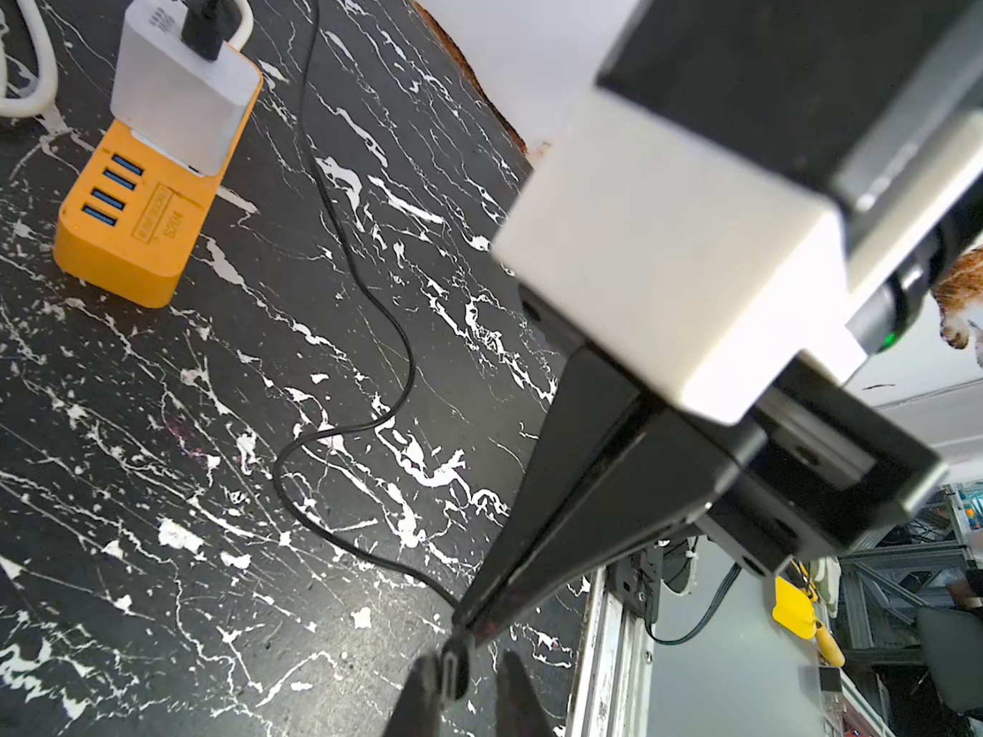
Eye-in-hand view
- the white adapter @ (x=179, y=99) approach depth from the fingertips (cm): 19.3
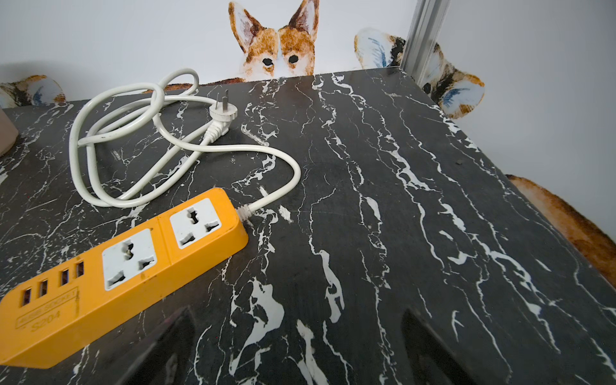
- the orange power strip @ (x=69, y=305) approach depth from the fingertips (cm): 3.1
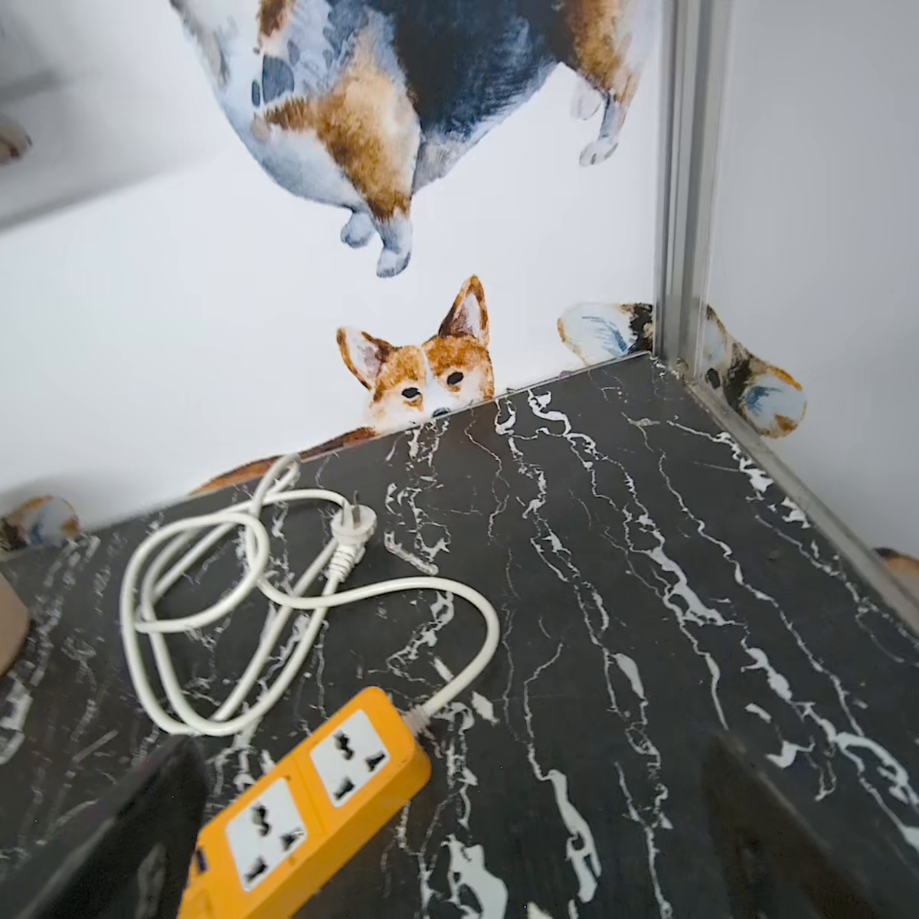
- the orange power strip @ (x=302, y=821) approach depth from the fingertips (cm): 9.1
